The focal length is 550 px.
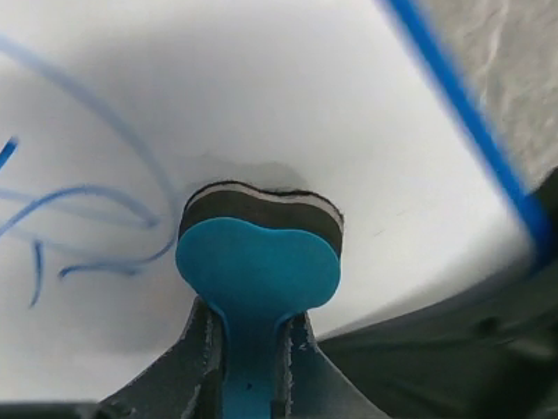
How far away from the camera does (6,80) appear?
0.439 ft

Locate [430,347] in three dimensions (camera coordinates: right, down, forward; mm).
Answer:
(46, 42, 164)

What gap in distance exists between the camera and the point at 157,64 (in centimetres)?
13.1

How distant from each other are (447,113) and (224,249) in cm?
6.8

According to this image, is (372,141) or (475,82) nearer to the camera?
(372,141)

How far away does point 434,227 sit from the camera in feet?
0.516

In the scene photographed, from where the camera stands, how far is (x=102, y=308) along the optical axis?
167 mm

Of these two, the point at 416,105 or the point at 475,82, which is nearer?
the point at 416,105

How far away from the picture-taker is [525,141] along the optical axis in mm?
449

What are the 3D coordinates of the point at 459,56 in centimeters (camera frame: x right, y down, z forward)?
(12.9, -10.8, 39.3)

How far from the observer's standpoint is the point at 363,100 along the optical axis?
13.6 centimetres

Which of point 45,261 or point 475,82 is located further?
point 475,82

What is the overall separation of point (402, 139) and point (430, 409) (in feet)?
0.301

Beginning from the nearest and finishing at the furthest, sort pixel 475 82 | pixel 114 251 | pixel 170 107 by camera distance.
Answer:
1. pixel 170 107
2. pixel 114 251
3. pixel 475 82

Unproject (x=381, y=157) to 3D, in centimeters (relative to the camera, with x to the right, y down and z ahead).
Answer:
(2.7, -1.3, 14.4)

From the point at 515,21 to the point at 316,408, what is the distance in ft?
1.418

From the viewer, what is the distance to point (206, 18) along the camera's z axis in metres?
0.126

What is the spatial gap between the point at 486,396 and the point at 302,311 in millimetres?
85

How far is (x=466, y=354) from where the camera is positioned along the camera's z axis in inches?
6.41

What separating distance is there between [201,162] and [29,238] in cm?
5.5

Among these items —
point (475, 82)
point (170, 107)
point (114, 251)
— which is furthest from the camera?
point (475, 82)

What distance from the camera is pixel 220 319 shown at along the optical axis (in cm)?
12.1
